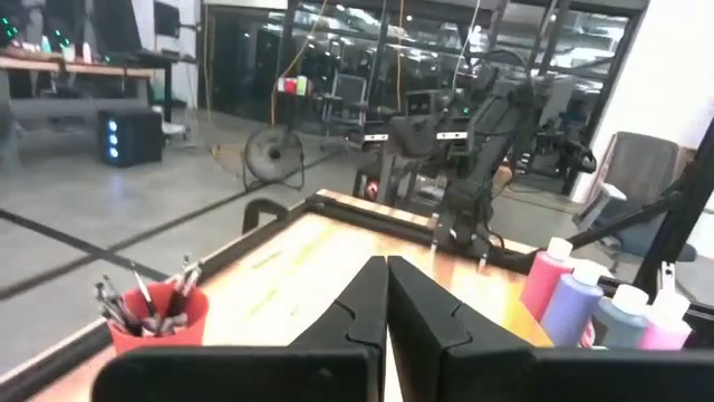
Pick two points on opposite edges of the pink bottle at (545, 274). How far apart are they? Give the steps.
True span ~ 10.9 cm
Edge pixels: (526, 306), (567, 241)
Apparent span = sqrt((567 - 526)**2 + (306 - 241)**2) = 77 px
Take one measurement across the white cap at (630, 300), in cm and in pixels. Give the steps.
True span ~ 3.0 cm
Edge pixels: (625, 312), (637, 288)
Apparent span = sqrt((637 - 625)**2 + (312 - 288)**2) = 27 px
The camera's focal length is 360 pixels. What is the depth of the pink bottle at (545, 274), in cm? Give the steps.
Distance = focal length * true span / apparent span = 360 * 10.9 / 77 = 51.0 cm
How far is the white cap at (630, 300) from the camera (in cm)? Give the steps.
Distance = focal length * true span / apparent span = 360 * 3.0 / 27 = 40.0 cm
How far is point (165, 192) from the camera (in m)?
2.969
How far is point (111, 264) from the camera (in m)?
1.939
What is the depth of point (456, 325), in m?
0.065
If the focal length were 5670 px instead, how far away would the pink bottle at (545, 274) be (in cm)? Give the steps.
Distance = focal length * true span / apparent span = 5670 * 10.9 / 77 = 802.6 cm
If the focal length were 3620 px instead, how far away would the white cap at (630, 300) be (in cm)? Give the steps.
Distance = focal length * true span / apparent span = 3620 * 3.0 / 27 = 402.2 cm
